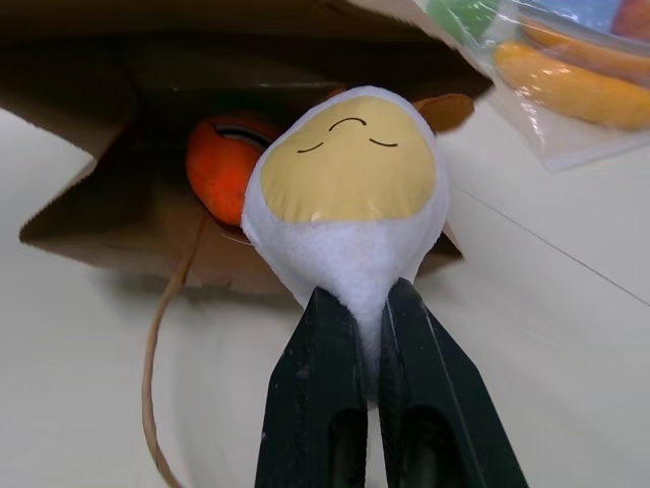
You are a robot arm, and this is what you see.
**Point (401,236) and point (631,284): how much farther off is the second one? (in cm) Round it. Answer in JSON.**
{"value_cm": 15}

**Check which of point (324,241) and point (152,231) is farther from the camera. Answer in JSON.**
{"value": "point (152,231)"}

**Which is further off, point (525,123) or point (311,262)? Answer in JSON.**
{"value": "point (525,123)"}

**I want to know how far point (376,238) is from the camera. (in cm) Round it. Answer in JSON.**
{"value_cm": 9}

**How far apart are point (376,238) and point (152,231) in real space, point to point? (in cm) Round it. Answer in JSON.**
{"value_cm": 15}

